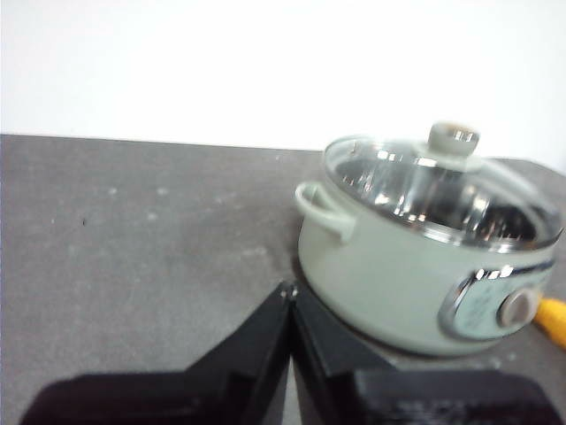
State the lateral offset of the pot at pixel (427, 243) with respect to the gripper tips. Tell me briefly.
Looks like 11.0 centimeters right.
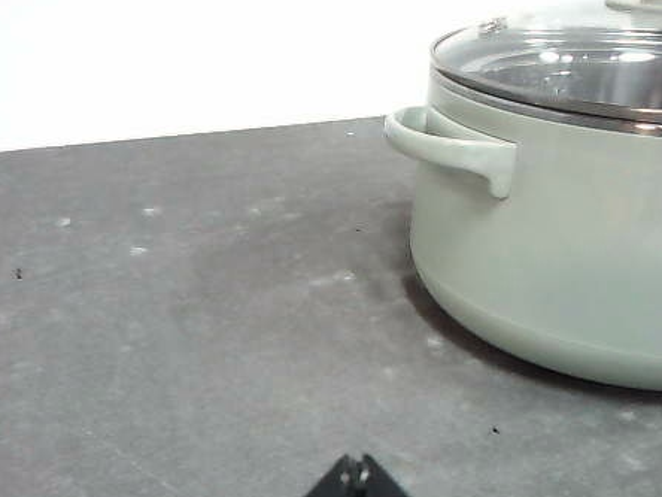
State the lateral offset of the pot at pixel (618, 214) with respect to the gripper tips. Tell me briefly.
Looks like 10.8 centimeters right.
